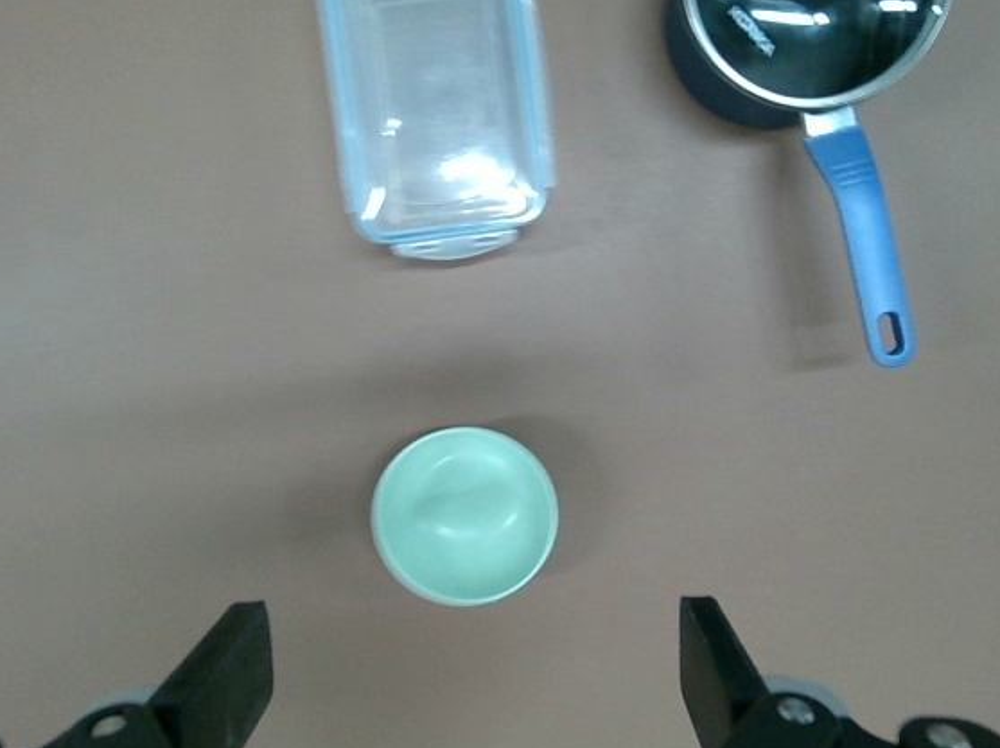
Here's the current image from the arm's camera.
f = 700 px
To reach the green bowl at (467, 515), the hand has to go left.
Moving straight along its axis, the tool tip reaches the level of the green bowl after 15 inches.
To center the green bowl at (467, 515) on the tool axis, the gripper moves 1 inch to the left and 4 inches down.
